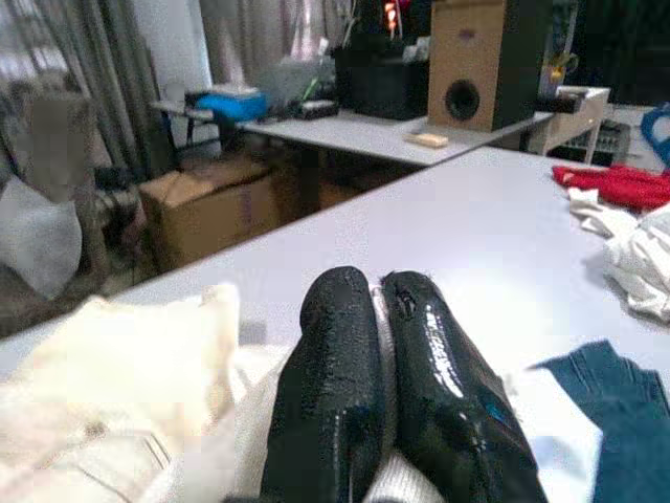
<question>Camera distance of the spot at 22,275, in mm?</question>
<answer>The camera is 1015 millimeters from the spot at 22,275.</answer>
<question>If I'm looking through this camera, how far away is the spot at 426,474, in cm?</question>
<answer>Around 6.0 centimeters.</answer>
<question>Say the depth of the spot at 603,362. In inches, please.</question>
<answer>The spot at 603,362 sits about 13.3 inches away.</answer>
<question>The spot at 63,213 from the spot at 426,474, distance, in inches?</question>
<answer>About 46.2 inches, straight-line.</answer>
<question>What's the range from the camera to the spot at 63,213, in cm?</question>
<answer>Estimated at 101.5 centimeters.</answer>
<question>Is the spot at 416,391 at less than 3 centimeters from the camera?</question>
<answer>nope</answer>
